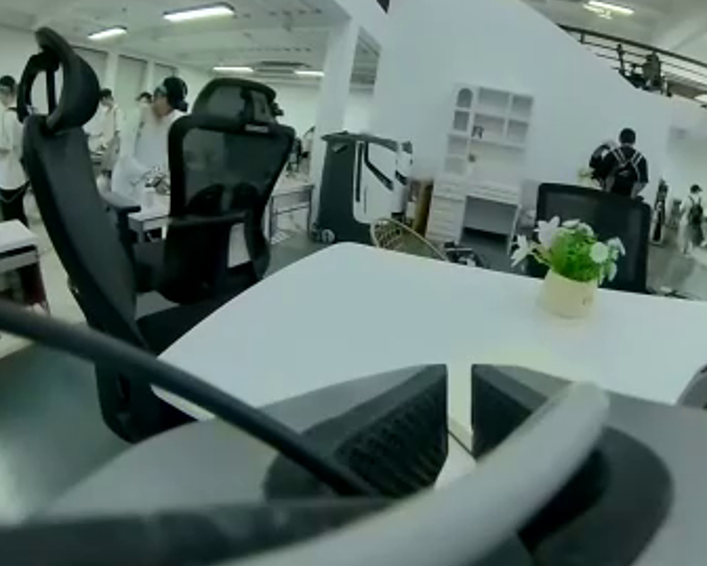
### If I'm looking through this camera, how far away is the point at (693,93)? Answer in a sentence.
Looking through the camera, the point at (693,93) is about 2.76 m away.

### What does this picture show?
It shows a white table with a small potted plant on it and black office chairs around it, in a large room with people in the background.

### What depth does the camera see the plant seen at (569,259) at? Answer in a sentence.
The plant seen at (569,259) is at a depth of 0.50 m.

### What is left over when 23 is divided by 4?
The remainder is 3.

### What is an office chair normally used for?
It is used for sitting on, usually while working at a desk or table.

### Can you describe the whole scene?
Dark gripper parts and a cable fill the foreground, in front of a white table with a potted plant of green leaves and white flowers. Black mesh-backed office chairs stand around the table. Behind them is a bright, open room with white shelving, ceiling lights and several people.

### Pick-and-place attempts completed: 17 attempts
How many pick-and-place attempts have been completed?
17 attempts have been completed.

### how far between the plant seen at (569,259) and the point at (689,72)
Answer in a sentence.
The segment joining the plant seen at (569,259) and the point at (689,72) has a length of 6.43 m.

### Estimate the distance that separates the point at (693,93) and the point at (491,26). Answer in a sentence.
The distance from the point at (693,93) to the point at (491,26) is 4.33 m.

